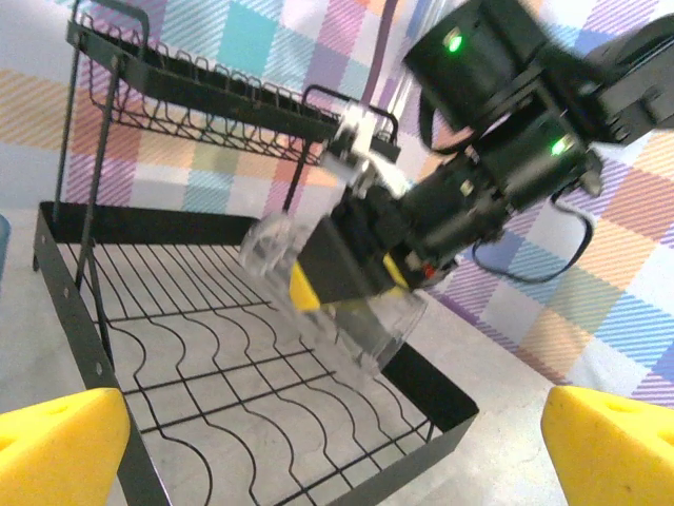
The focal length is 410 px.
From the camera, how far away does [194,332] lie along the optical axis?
43.3 cm

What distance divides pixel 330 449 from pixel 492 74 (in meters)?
0.316

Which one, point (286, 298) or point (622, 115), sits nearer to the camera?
point (622, 115)

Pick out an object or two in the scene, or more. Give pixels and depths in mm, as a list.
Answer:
- tumbler (390, 328): 287 mm
- rack (212, 369): 396 mm

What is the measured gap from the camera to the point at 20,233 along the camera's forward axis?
1.590 feet

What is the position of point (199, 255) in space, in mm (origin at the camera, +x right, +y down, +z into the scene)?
(-187, 2, 589)

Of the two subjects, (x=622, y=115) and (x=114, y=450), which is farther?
(x=622, y=115)

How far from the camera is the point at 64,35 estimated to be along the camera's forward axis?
1.631ft

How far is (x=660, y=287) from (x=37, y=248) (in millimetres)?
827

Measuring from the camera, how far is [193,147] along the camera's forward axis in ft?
2.216

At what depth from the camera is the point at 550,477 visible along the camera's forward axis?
0.437m

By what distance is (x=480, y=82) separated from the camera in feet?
0.760

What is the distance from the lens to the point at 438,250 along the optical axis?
0.269 metres

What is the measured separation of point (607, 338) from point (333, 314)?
58.9 cm

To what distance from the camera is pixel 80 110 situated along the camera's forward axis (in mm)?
546

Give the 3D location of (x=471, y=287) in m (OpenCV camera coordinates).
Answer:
(0.280, 0.066, 0.826)

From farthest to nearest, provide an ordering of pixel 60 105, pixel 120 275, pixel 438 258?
pixel 60 105
pixel 120 275
pixel 438 258

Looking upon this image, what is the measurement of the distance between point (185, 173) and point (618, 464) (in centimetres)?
70.4
